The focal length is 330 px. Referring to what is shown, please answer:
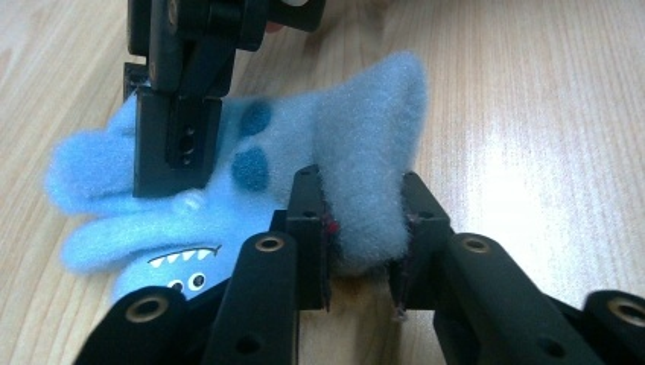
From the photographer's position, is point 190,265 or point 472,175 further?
point 472,175

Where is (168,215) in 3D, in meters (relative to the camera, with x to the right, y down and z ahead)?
(-0.046, 0.010, 0.099)

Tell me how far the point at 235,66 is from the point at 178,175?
0.087 metres

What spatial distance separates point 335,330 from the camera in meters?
0.103

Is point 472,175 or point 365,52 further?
point 365,52

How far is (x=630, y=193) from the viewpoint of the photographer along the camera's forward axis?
10.6 centimetres

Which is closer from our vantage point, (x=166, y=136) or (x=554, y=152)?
(x=166, y=136)

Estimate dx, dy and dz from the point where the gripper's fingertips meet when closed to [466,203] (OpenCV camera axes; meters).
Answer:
(0.040, 0.000, 0.000)

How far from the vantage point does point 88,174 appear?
0.109 meters

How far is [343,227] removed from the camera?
82 mm

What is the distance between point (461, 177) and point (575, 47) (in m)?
0.078

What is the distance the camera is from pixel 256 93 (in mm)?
152

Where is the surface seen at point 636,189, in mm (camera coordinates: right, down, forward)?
(102, 2, 107)

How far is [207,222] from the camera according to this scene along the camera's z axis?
98 millimetres

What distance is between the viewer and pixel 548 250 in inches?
4.05

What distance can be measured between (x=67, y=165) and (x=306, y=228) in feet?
0.287

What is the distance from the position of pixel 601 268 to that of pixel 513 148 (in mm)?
46

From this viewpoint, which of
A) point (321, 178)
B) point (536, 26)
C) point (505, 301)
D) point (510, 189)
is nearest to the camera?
point (505, 301)

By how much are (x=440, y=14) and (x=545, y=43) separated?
4.7 cm

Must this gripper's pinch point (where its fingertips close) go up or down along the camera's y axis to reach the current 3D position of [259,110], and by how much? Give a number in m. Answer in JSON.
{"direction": "up", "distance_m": 0.033}

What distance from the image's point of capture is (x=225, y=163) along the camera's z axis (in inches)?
4.05

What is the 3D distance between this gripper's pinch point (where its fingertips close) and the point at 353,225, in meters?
0.034

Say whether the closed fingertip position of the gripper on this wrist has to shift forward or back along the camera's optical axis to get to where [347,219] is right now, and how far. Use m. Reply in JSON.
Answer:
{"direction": "back", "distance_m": 0.032}

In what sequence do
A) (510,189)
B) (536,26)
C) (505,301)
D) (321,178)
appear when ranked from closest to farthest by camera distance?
(505,301), (321,178), (510,189), (536,26)

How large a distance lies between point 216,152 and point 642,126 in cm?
14.7

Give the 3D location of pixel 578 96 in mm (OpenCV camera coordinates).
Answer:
(98, -33, 125)

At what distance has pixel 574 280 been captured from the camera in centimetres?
9.8
